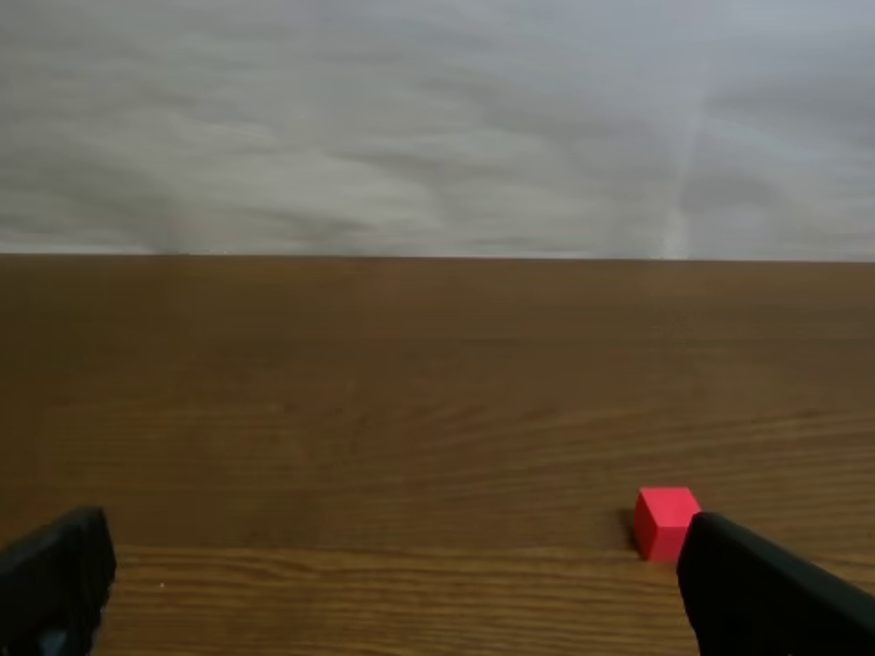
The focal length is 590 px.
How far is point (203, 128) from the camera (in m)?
0.586
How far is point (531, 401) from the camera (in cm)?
42.1
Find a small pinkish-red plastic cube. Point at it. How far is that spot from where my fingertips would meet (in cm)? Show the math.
Where the fingertips would meet: pixel (389, 548), depth ≈ 9.6 cm
Small pinkish-red plastic cube: pixel (666, 507), depth ≈ 30.1 cm
Forward = object depth − fingertip depth = 30.1 − 9.6 = 20.5 cm
Right of the fingertips ≈ 14.2 cm
Down from the fingertips ≈ 5.5 cm
Distance = √(forward² + right² + down²) = √(20.5² + 14.2² + 5.5²) = 25.5 cm
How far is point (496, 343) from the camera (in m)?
0.491
